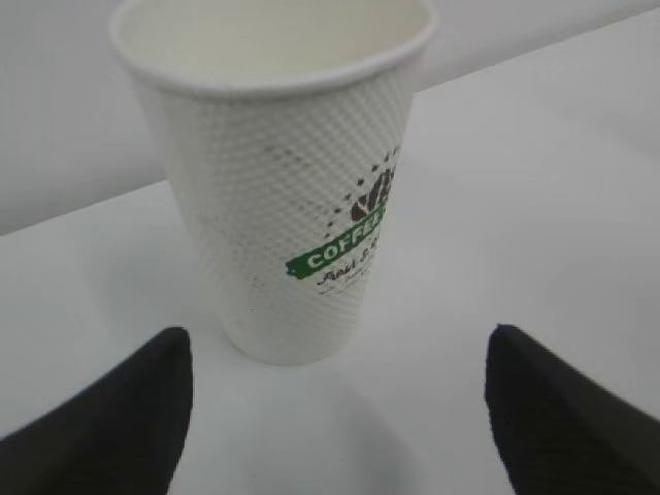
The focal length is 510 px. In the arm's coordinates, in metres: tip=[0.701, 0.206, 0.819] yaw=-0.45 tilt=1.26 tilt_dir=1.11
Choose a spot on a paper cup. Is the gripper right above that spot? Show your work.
Paper cup: at (275, 102)
Where the gripper would land: (330, 481)
Offset right in the image ≈ -0.016 m
Offset up in the image ≈ 0.026 m
Image right, in the arm's axes = (cos(yaw), sin(yaw)) = (cos(-0.45), sin(-0.45)) = (0.900, -0.435)
Image up, in the arm's axes = (-sin(yaw), cos(yaw)) = (0.435, 0.900)
Move = offset right × image right + offset up × image up = -0.016 × (0.900, -0.435) + 0.026 × (0.435, 0.900) = (-0.003, 0.030) m
New position = tip + move = (0.701, 0.206) + (-0.003, 0.030) = (0.698, 0.236) m
Length of the move = √((-0.003)² + 0.030²) = 0.030 m
Lined up (within 0.02 m)? 0.030 ≥ 0.02, so no
